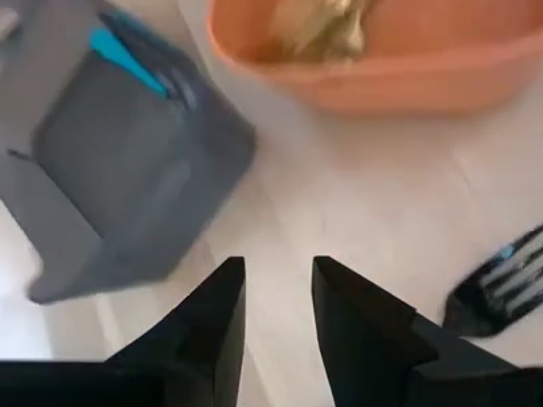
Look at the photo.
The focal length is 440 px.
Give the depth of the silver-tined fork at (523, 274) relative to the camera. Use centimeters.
Its depth is about 19.7 centimeters.

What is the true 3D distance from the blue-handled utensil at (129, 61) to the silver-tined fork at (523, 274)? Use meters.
0.270 meters or so.

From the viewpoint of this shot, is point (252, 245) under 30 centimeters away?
Yes.

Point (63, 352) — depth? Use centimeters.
The depth is 28.7 centimeters.

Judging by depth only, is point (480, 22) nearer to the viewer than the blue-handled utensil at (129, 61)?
Yes.

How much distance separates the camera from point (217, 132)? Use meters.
Close to 0.209 meters.

